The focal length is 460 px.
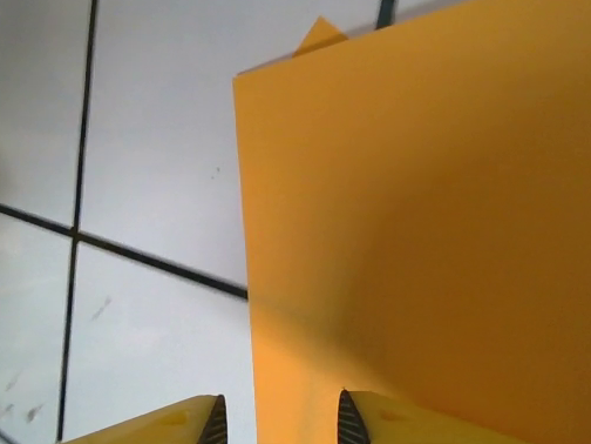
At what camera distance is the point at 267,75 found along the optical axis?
121mm

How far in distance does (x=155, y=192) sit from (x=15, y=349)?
10.4 cm

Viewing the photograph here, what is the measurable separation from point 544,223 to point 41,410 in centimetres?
18.9

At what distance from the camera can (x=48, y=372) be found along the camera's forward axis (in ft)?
0.568

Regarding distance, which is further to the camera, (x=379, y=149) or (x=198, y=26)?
(x=198, y=26)

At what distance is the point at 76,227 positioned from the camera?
0.161 m

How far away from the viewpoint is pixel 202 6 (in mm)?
130

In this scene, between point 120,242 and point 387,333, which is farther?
point 120,242

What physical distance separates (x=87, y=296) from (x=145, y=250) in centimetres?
3.5

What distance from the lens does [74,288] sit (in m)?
0.163

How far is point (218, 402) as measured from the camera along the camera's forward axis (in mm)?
84

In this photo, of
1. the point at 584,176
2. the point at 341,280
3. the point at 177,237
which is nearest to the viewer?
the point at 584,176

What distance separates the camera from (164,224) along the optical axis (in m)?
0.141

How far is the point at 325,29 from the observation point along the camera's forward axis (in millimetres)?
113

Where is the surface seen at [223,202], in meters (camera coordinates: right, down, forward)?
(-0.020, -0.005, 0.130)

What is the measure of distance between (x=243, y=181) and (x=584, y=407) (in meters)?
0.092

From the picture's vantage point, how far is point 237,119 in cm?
12.6

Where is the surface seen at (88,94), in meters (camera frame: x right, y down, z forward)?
(-0.070, -0.043, 0.154)

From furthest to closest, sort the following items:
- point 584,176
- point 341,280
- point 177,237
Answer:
point 177,237
point 341,280
point 584,176

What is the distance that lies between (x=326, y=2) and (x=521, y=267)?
74 millimetres

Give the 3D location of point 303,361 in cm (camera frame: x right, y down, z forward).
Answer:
(0.2, 3.6, 11.9)

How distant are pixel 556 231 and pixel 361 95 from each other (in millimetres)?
50
